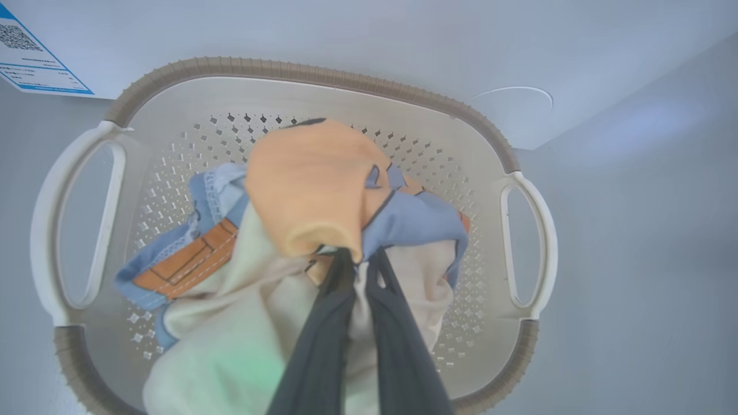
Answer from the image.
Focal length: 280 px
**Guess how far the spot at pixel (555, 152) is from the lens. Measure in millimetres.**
Approx. 419 millimetres.

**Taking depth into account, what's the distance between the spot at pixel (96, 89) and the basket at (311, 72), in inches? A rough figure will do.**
Approx. 8 inches.

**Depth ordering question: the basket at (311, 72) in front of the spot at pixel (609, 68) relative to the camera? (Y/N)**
Y.

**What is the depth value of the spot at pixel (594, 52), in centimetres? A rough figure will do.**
Approx. 21 centimetres.

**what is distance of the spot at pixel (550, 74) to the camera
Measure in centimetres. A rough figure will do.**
Approx. 23 centimetres.

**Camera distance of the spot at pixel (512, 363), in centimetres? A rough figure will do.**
Approx. 18 centimetres.

